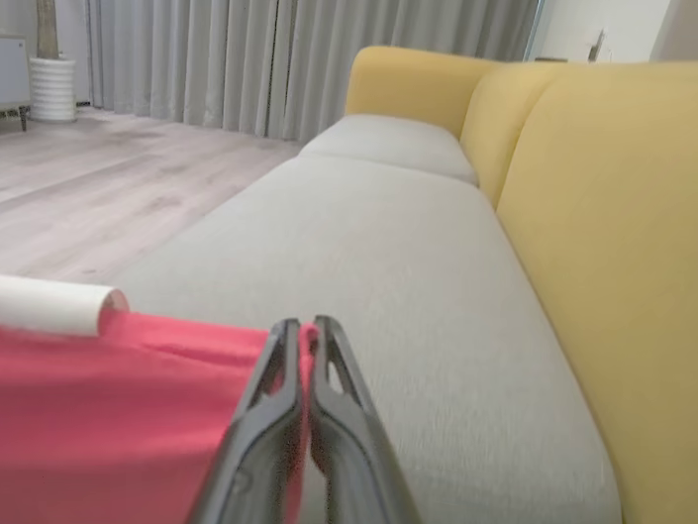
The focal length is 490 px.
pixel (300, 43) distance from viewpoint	321.5 cm
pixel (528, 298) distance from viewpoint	68.1 cm
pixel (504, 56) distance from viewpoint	309.5 cm
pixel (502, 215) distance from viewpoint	121.0 cm
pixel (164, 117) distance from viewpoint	350.0 cm
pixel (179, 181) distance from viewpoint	212.3 cm
